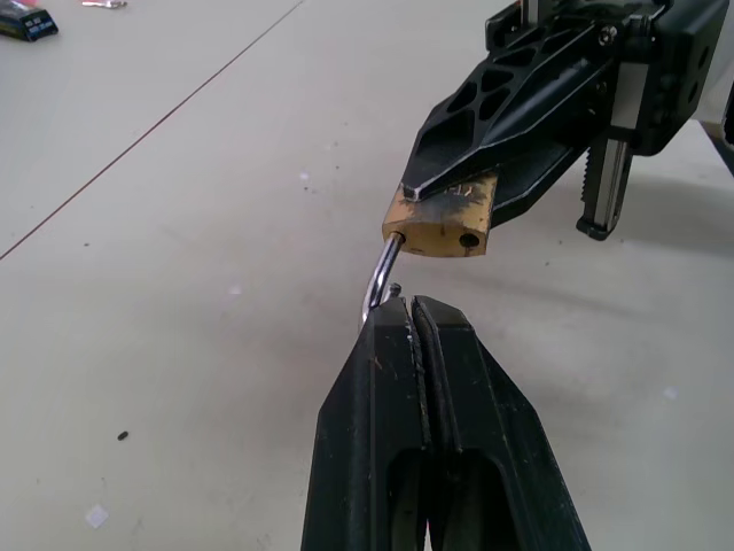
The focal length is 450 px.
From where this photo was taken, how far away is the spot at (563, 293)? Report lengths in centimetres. 21.1 centimetres
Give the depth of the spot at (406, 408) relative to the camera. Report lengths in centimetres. 6.3 centimetres
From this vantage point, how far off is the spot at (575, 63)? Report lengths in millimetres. 119 millimetres
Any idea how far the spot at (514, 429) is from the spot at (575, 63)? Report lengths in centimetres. 10.3 centimetres
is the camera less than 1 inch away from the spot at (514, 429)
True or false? false
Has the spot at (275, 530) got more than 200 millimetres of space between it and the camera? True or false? false
